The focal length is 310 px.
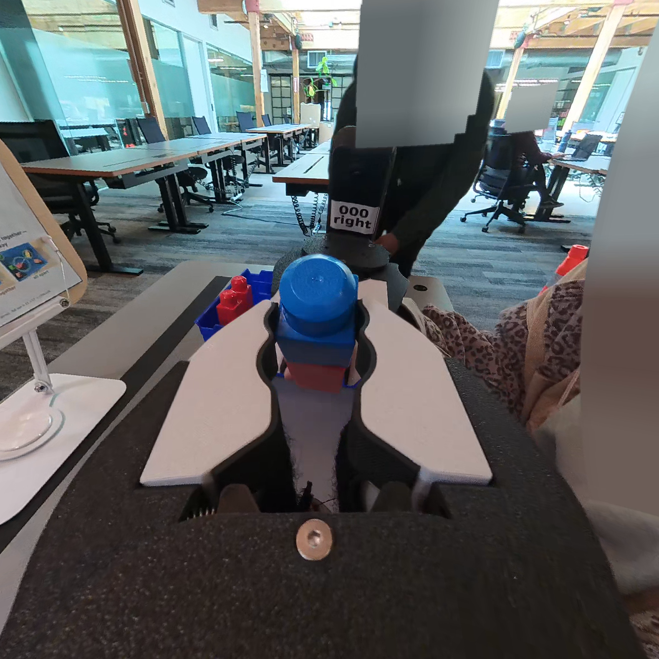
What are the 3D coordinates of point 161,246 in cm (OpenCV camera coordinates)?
(-161.2, -80.2, 286.4)

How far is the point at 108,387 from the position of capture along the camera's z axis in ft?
1.586

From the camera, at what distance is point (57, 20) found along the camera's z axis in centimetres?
373.6

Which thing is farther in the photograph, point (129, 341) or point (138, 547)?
point (129, 341)

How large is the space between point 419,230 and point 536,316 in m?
0.585

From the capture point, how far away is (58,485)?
0.357 meters

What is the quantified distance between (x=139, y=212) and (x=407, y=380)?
15.245 ft

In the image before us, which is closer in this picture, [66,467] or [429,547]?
[429,547]

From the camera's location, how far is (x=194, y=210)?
150.55 inches

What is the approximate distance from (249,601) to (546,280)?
3.025 meters

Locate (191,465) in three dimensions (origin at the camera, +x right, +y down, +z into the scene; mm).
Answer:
(-29, 28, 64)

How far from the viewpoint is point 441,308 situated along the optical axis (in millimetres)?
738

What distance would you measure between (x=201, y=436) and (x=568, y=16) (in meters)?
7.928

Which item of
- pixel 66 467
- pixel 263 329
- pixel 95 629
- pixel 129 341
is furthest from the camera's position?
pixel 129 341

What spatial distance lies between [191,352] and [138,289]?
199.3cm

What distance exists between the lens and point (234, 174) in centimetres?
435.9

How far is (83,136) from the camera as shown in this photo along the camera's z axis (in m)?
4.457

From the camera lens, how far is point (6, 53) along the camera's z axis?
11.932ft

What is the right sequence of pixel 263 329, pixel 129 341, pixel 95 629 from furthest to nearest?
pixel 129 341 > pixel 263 329 > pixel 95 629

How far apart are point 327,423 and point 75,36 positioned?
21.123 ft

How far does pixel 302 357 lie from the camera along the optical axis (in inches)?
5.03

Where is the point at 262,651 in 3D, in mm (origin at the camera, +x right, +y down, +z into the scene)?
(-9, 41, 40)

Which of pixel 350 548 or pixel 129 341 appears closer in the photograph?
pixel 350 548
